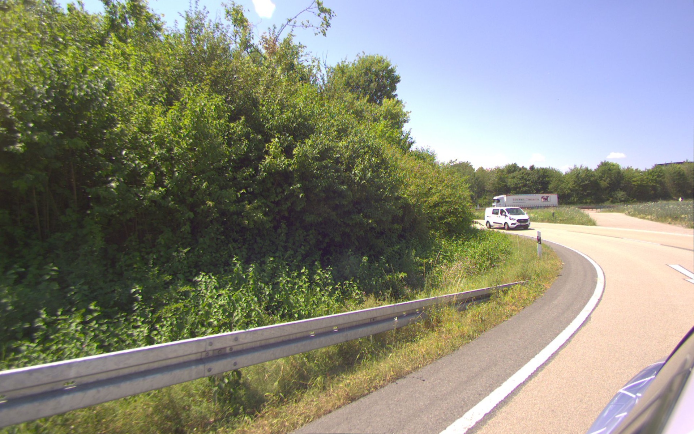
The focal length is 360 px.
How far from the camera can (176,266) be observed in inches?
243

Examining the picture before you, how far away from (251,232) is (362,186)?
2.85 metres

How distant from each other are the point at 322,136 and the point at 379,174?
2.03 m

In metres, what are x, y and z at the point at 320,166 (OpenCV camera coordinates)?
(-0.48, -0.95, 7.71)

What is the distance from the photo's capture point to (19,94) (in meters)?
4.65

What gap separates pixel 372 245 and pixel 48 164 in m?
6.58

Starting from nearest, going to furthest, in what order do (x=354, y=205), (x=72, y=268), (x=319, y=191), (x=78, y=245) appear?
(x=72, y=268) → (x=78, y=245) → (x=319, y=191) → (x=354, y=205)

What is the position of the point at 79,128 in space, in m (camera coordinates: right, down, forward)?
(-4.46, -1.37, 6.09)

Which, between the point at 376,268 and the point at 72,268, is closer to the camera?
the point at 72,268

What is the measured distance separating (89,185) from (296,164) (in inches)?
145

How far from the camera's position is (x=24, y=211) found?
5.35 metres

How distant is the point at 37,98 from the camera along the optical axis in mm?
4852

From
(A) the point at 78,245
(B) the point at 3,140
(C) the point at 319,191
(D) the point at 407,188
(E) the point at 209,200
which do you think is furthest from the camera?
(D) the point at 407,188

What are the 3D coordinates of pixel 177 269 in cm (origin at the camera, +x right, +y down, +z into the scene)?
(-282, 93, 613)

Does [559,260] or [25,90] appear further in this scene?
[559,260]

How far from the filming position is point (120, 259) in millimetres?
5569

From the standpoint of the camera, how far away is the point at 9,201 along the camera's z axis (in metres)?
5.83

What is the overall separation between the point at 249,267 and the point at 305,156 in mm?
2477

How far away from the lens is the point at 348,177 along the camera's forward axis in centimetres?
886

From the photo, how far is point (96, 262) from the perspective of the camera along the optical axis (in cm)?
550

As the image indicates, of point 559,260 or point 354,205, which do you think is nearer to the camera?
point 354,205

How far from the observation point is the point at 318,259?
7782 millimetres

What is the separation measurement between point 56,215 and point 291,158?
13.4ft
